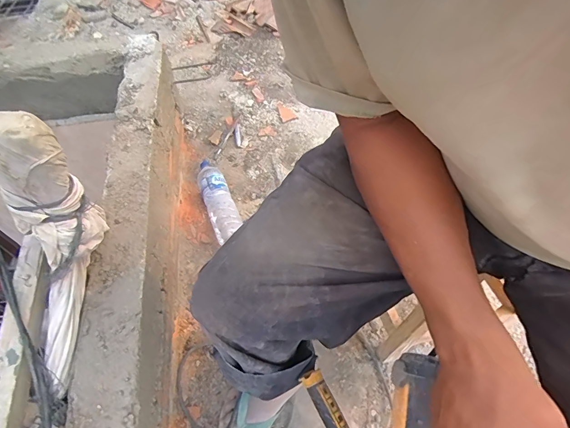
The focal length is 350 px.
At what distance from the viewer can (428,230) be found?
0.327 metres

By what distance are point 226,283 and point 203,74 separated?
1338 mm

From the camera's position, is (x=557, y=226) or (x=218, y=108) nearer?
(x=557, y=226)

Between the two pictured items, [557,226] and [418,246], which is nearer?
[557,226]

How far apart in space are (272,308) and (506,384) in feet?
0.658

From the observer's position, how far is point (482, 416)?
11.67 inches

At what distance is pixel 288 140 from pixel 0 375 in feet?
3.384

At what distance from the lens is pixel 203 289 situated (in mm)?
370

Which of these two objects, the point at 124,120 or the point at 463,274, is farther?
the point at 124,120

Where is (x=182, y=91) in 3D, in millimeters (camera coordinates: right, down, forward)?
(-416, -491, 1361)

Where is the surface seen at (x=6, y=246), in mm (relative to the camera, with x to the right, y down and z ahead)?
(-1330, 155, 1525)

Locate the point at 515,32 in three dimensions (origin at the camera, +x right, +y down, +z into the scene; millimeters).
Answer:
(116, -92, 194)

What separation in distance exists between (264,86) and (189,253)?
798 millimetres

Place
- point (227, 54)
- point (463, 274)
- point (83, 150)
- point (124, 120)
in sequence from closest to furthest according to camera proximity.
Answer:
point (463, 274)
point (124, 120)
point (83, 150)
point (227, 54)

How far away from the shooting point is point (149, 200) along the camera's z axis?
27.39 inches

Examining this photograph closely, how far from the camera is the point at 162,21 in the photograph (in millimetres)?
1702

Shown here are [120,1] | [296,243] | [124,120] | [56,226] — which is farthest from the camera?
[120,1]

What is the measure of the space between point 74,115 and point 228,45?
830 mm

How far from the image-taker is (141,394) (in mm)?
518

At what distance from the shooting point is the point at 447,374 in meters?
0.323

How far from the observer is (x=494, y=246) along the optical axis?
1.300ft

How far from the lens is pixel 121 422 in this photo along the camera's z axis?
0.478 meters

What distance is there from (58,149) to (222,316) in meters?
0.306
